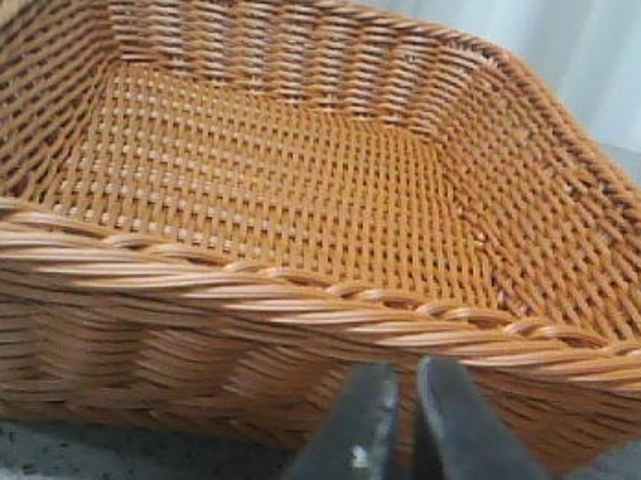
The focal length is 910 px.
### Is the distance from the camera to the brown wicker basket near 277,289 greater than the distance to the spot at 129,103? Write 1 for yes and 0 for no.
0

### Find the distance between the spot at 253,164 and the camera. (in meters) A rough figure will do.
0.39

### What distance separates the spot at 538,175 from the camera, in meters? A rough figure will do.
0.38

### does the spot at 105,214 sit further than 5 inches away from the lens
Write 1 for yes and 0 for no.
1

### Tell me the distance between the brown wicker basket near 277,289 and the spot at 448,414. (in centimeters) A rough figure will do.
10

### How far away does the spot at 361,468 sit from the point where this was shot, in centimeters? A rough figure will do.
8

